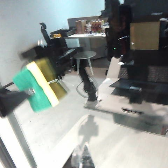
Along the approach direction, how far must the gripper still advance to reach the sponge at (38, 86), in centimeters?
About 24 cm

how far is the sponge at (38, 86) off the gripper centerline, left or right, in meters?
Left 0.13 m

